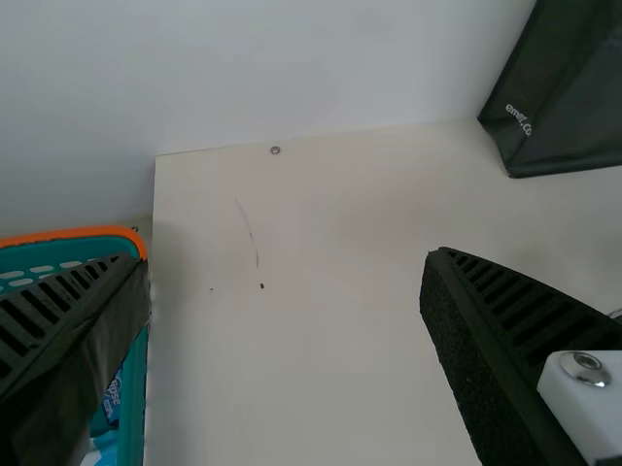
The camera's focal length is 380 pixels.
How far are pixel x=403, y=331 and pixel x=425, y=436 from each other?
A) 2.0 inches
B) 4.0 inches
B)
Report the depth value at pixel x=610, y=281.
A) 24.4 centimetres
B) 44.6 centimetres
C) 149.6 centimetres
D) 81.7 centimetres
B)
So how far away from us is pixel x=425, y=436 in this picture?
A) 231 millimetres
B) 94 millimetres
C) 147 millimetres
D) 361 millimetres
D)
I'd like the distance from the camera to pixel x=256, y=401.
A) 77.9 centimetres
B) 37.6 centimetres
B)
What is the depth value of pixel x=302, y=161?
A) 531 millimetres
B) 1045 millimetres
A)
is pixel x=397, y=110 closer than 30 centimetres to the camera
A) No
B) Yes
A)
